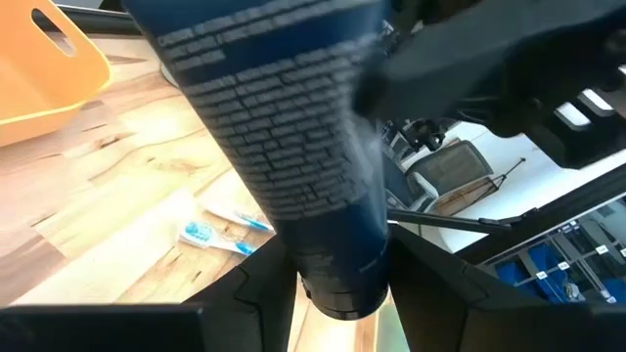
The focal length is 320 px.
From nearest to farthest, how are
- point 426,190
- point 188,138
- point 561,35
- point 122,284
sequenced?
point 561,35 < point 122,284 < point 188,138 < point 426,190

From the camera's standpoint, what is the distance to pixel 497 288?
6.3cm

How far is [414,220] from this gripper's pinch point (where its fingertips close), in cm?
61.2

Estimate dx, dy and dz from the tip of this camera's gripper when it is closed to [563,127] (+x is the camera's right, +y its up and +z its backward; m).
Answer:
(0.081, 0.038, -0.005)

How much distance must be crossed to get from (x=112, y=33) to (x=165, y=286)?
371mm

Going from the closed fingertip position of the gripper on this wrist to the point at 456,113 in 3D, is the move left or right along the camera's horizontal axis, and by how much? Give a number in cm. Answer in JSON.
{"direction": "right", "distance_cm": 3.9}

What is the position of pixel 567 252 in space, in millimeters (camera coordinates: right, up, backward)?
(2586, -750, -3204)

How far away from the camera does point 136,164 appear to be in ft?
1.115

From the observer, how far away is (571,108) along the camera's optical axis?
0.361 feet

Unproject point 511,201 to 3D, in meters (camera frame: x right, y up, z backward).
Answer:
(2.107, -0.242, -3.378)

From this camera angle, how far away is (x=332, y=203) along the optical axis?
0.236 ft

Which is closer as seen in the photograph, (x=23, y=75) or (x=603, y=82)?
(x=603, y=82)

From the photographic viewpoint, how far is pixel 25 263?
21.9 centimetres

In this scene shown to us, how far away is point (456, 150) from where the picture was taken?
244.4 centimetres

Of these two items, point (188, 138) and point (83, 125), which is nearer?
point (83, 125)

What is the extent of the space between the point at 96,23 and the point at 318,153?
49.2 cm

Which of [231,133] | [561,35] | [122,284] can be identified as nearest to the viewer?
[231,133]

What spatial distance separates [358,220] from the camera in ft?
0.252

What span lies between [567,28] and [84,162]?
355 mm

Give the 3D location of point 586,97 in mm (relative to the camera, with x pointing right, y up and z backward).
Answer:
(89, 27, -103)

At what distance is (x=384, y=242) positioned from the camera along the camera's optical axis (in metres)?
0.088

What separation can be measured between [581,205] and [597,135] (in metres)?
0.623

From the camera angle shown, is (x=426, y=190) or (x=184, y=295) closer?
(x=184, y=295)

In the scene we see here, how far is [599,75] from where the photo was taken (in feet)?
0.298

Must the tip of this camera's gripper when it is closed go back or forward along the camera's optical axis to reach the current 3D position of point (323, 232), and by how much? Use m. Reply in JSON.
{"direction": "back", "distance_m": 0.033}

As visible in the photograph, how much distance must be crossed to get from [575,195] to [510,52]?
686mm
